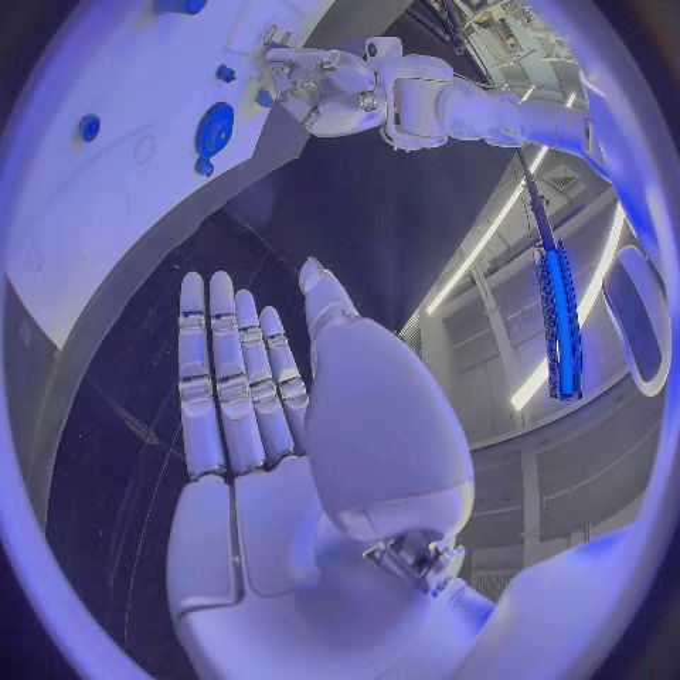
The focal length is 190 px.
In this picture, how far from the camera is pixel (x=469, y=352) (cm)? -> 230.5 centimeters
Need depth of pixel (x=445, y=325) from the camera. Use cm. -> 253.1 centimeters
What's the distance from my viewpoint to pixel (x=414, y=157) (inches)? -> 32.9 inches
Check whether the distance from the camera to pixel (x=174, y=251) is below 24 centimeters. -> No
